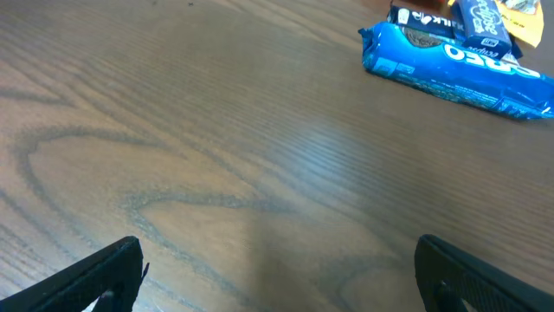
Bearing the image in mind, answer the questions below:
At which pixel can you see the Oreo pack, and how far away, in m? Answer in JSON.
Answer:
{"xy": [454, 73], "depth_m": 0.237}

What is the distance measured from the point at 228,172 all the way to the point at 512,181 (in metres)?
0.228

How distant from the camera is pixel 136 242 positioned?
93mm

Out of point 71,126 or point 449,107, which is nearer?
point 71,126

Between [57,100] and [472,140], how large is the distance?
350 millimetres

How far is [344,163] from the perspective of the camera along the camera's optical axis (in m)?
0.220

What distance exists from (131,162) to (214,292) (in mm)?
110

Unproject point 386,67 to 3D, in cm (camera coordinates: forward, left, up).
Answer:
(24.9, -10.0, 7.8)

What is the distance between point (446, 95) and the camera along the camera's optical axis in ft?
0.839

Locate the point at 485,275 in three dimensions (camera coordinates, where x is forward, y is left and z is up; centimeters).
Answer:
(6.6, -5.0, -2.8)

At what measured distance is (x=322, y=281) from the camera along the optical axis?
0.176m

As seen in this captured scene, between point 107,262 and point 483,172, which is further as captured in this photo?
point 483,172

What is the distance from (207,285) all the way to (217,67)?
18.4cm

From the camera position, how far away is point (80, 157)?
0.666ft

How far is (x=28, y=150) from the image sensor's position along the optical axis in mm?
202

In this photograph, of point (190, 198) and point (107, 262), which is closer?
point (107, 262)

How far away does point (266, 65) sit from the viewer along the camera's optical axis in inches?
10.48

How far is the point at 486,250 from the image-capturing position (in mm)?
195
